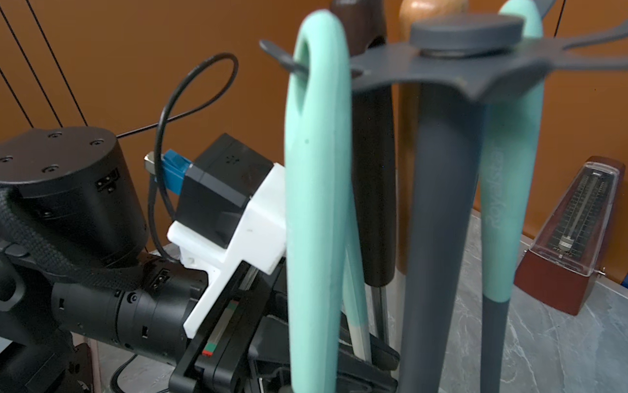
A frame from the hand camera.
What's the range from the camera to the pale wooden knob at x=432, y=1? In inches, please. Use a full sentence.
The depth of the pale wooden knob at x=432, y=1 is 4.0 in.
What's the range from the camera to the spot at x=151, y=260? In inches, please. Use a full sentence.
The depth of the spot at x=151, y=260 is 8.0 in.
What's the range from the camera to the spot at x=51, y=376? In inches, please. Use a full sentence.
The depth of the spot at x=51, y=376 is 14.0 in.
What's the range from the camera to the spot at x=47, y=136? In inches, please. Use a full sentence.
The depth of the spot at x=47, y=136 is 6.9 in.
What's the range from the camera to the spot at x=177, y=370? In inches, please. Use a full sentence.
The depth of the spot at x=177, y=370 is 5.6 in.
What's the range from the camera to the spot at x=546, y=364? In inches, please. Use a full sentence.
The depth of the spot at x=546, y=364 is 16.3 in.
